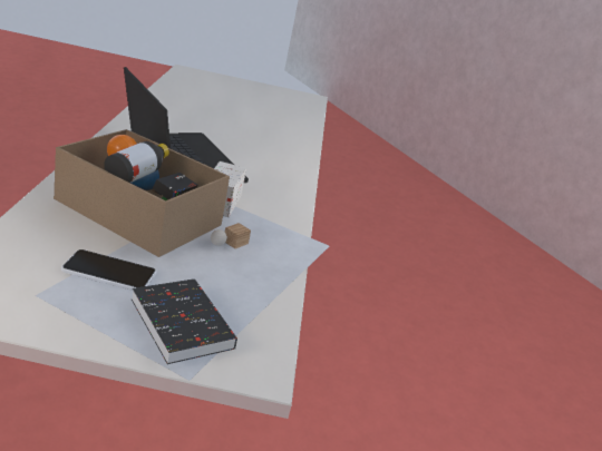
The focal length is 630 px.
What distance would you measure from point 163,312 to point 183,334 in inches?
2.45

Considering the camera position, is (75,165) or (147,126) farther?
(147,126)

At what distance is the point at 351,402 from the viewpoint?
227.6 centimetres

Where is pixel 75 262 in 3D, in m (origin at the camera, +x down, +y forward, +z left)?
(0.066, 1.116, 0.407)

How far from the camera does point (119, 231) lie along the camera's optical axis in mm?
1236

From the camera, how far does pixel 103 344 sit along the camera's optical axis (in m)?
0.96

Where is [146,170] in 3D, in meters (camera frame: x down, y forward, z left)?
(-0.111, 1.261, 0.315)

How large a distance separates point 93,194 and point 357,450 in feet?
4.28

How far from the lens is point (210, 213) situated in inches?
51.19

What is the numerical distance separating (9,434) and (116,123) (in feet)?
3.19

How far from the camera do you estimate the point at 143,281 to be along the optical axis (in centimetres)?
111.0

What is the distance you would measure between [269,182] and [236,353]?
2.255ft

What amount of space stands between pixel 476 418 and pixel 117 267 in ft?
5.51

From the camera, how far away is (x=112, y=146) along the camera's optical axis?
4.273 ft

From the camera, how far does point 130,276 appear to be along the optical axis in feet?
3.65

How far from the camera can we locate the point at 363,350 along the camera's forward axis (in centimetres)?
255.5

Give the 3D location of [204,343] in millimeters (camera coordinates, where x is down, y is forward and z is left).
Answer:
(183, 977, 150)

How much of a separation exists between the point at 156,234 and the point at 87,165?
20.6cm

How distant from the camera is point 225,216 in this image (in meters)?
1.40
